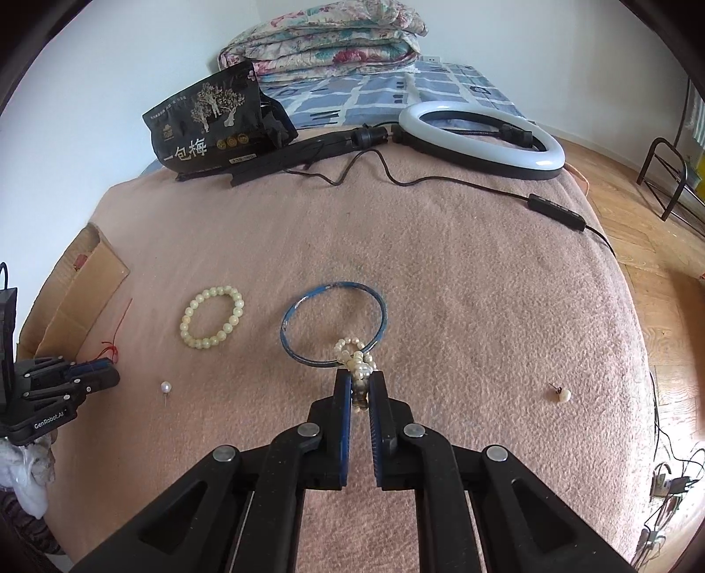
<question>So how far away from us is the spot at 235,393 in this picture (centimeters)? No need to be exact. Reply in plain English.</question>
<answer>The spot at 235,393 lies at roughly 16 centimeters from the camera.</answer>
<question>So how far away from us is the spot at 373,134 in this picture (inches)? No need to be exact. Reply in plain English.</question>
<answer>The spot at 373,134 sits 12 inches from the camera.</answer>
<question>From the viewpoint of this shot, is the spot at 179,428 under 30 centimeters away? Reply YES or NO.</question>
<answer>YES</answer>
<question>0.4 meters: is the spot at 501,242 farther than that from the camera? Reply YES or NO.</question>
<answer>NO</answer>
